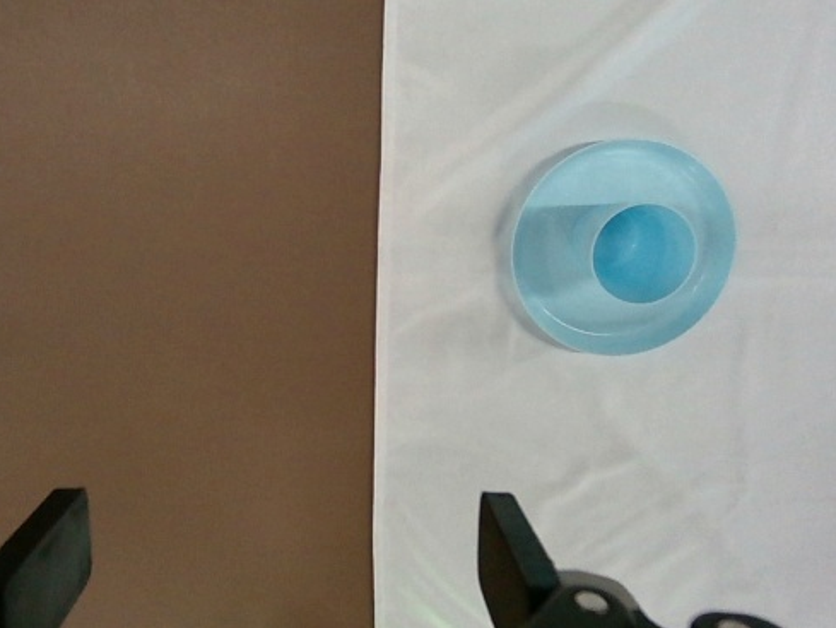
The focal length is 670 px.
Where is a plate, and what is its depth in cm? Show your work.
Location: (559, 291)
Edge pixels: (512, 247), (735, 247)
Apparent span = 735 - 512 = 223 px
Physical span ≈ 18.6 cm
Depth = focal length · physical span / apparent span = 670 · 18.6 / 223 = 55.9 cm
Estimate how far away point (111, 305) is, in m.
0.602
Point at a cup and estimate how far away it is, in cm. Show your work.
Location: (641, 252)
Edge pixels: (594, 254), (693, 254)
Apparent span = 693 - 594 = 99 px
Physical span ≈ 8.0 cm
Depth = focal length · physical span / apparent span = 670 · 8.0 / 99 = 54.1 cm
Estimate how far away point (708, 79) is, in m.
0.532
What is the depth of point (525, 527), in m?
0.132
